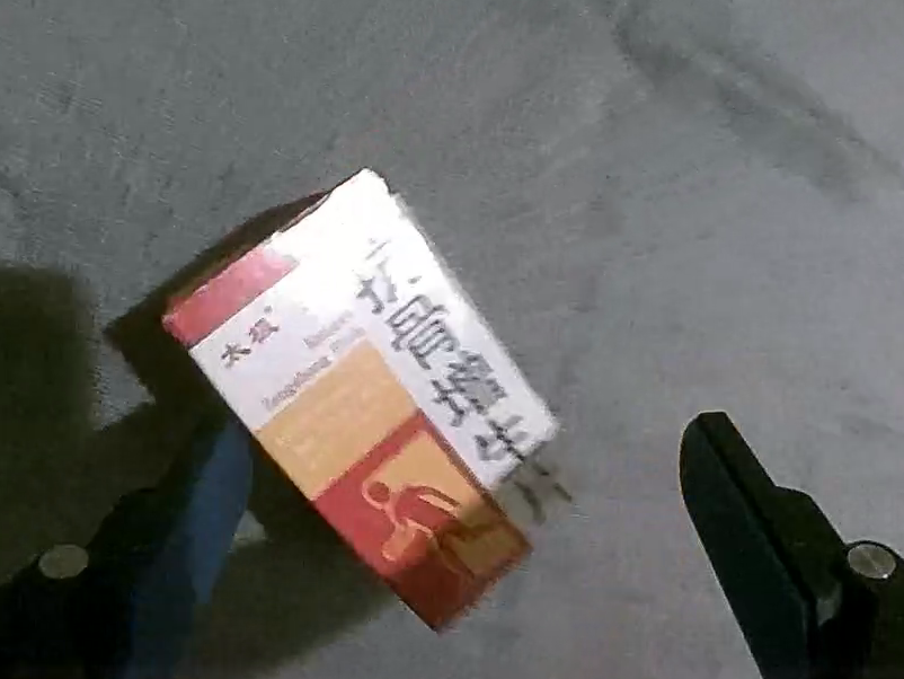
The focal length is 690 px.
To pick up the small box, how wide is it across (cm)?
4.4

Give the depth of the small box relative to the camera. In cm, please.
11.4

